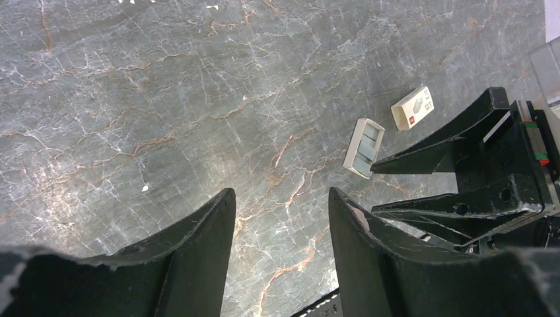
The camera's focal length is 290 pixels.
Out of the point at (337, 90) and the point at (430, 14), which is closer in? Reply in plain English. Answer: The point at (337, 90) is closer to the camera.
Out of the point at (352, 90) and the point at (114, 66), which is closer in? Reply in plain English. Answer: The point at (114, 66) is closer to the camera.
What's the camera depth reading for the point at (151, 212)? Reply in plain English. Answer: Close to 210 mm.
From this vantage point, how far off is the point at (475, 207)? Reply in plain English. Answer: Approximately 190 mm.
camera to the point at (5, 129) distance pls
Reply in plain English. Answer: Somewhere near 169 mm.
